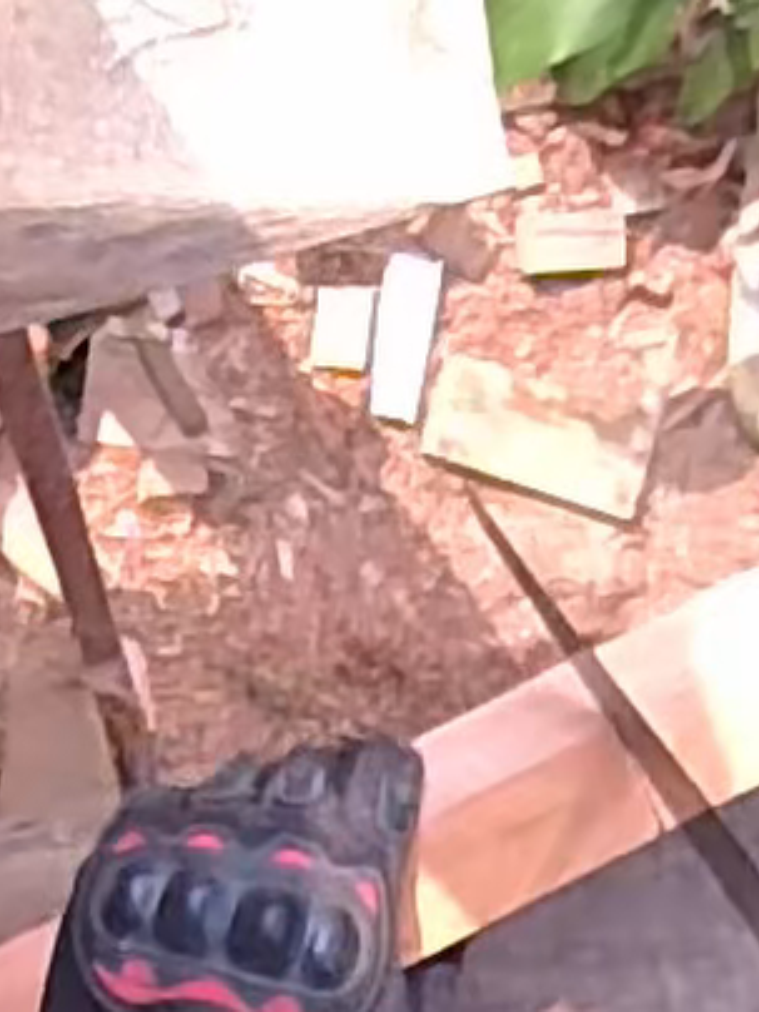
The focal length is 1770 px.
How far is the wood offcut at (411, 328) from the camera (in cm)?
131.0
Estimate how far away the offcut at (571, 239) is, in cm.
135.2
